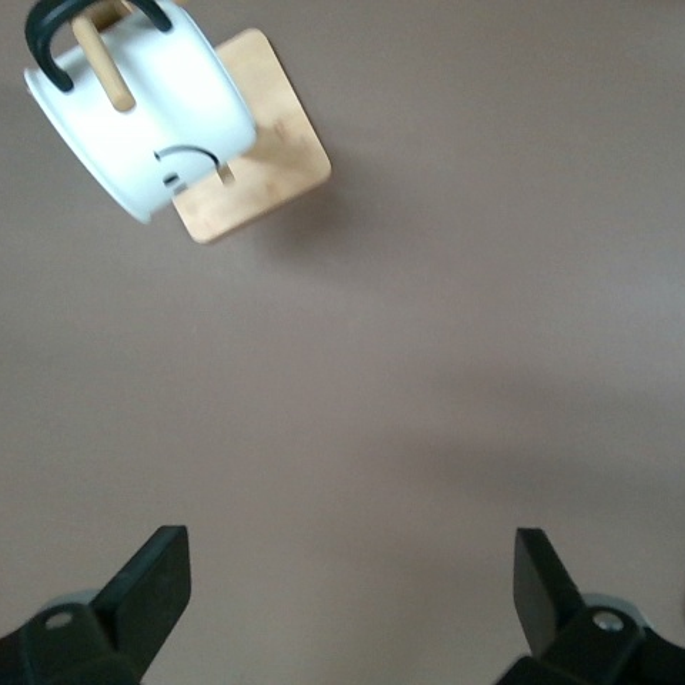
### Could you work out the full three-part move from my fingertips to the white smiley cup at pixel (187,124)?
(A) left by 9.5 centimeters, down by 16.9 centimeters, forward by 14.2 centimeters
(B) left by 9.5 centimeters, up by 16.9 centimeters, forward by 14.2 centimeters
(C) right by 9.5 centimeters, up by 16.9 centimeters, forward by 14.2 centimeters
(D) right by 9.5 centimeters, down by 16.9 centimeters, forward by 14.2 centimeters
B

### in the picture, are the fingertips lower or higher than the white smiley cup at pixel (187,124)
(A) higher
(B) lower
B

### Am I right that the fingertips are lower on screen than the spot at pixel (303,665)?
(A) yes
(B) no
B

